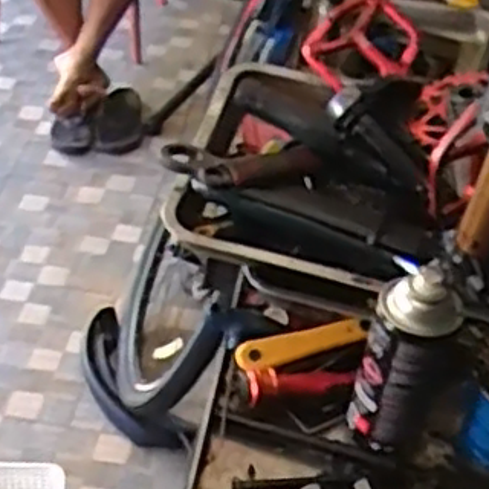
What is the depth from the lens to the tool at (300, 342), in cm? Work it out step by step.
Opposite edges: (233, 360), (367, 332)
Real size across the line of sight ≈ 12.2 cm
Apparent size = √((367 - 233)² + (360 - 332)²) = 137 px
Focal length ≈ 920 px
Distance = focal length · real size / apparent size = 920 · 12.2 / 137 = 81.9 cm
